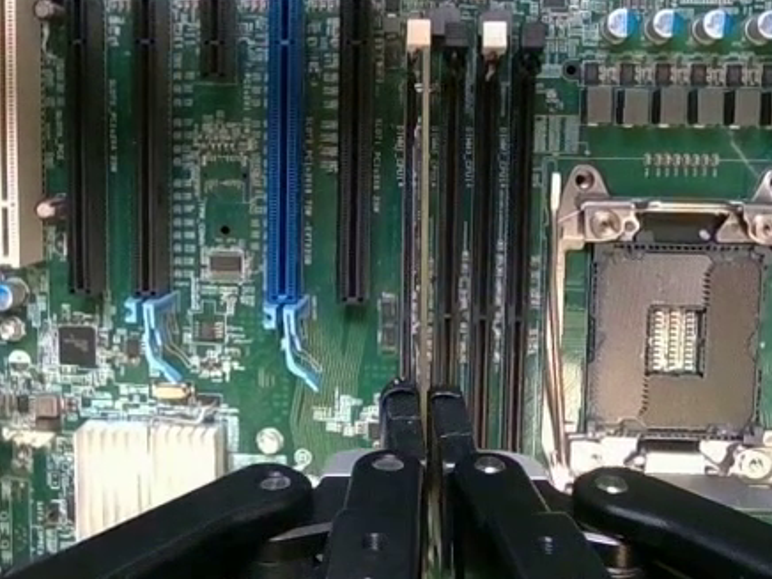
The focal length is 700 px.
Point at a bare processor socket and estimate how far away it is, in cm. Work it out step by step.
Location: (675, 324)
Opposite edges: (675, 473), (681, 198)
Apparent span = √((681 − 675)² + (473 − 198)²) = 275 px
True span ≈ 8.1 cm
Distance from the camera = focal length × true span ÷ apparent span = 700 × 8.1 ÷ 275 = 20.6 cm
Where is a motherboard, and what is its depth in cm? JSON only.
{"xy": [222, 158], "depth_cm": 21.1}
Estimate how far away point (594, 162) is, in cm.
20.4
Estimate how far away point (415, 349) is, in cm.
21.0
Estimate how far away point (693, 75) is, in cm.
20.0
